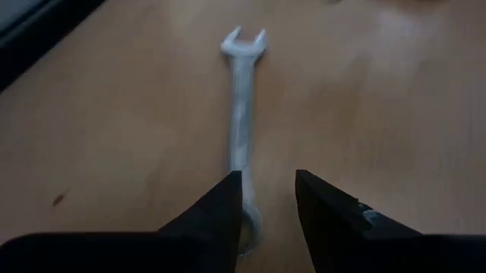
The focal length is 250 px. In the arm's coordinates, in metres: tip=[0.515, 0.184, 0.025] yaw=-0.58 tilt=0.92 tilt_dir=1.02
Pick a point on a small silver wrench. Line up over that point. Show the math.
Small silver wrench: at (242, 120)
Going straight down, the gripper lands at: (266, 189)
Error right in the image ≈ -0.011 m
Error up in the image ≈ 0.039 m
Image right, in the arm's axes = (cos(yaw), sin(yaw)) = (cos(-0.58), sin(-0.58)) = (0.836, -0.548)
Image up, in the arm's axes = (-sin(yaw), cos(yaw)) = (0.548, 0.836)
Move = error right × image right + error up × image up = -0.011 × (0.836, -0.548) + 0.039 × (0.548, 0.836) = (0.012, 0.039) m
Target = tip + move = (0.515, 0.184) + (0.012, 0.039) = (0.527, 0.223) m
Distance to move = √(0.012² + 0.039²) = 0.041 m
Lined up already (within 0.02 m)? 0.041 ≥ 0.02, so no
